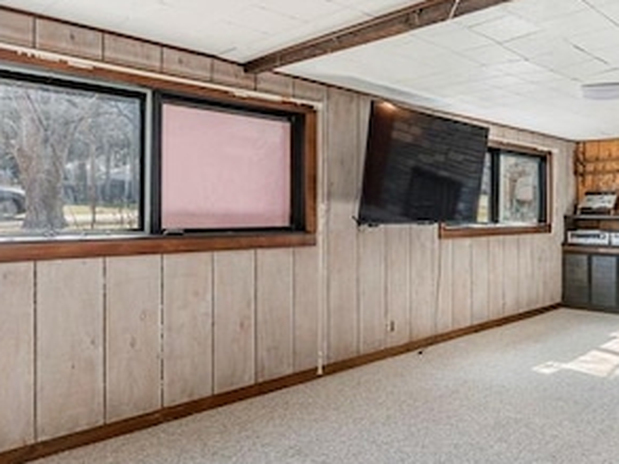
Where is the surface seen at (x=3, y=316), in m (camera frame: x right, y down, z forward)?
(-1.46, 0.43, 3.23)

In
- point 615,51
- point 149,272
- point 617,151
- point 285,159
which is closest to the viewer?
point 615,51

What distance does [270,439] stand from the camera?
3.29 m

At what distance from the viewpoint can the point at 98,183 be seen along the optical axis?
3.66 metres

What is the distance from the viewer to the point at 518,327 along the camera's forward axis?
5.94 meters

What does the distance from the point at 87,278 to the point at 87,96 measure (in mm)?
1039

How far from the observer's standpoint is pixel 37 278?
10.9 feet

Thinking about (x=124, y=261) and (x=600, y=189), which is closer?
(x=124, y=261)

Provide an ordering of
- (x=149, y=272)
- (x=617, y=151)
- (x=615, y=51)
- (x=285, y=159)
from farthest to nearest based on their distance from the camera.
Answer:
1. (x=617, y=151)
2. (x=285, y=159)
3. (x=149, y=272)
4. (x=615, y=51)

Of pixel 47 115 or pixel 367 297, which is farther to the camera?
pixel 367 297

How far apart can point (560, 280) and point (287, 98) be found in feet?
15.2

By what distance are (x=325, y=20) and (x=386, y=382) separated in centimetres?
258

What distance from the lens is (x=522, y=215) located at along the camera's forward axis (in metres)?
6.57

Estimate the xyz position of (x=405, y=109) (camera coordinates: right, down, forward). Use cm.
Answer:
(79, -97, 440)

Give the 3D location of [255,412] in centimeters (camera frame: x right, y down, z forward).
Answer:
(-30, 117, 379)

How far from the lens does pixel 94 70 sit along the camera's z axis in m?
3.49

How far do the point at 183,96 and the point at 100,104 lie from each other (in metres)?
0.47

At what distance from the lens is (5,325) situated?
323 cm

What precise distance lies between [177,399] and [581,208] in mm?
5578

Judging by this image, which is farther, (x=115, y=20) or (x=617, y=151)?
(x=617, y=151)

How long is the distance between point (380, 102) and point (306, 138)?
2.15ft

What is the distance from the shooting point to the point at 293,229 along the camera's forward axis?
4409 millimetres

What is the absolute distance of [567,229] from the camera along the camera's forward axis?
700 centimetres
